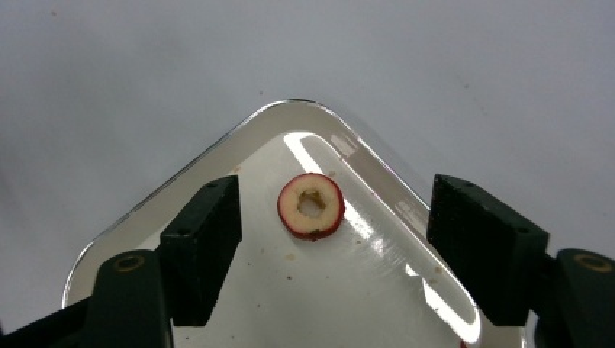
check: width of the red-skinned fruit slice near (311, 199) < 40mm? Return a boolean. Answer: True
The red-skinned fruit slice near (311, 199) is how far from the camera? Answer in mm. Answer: Approximately 141mm.
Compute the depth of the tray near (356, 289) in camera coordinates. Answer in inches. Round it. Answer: Approximately 6in.
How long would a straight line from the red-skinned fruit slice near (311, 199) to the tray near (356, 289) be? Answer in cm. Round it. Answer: Approximately 4cm.
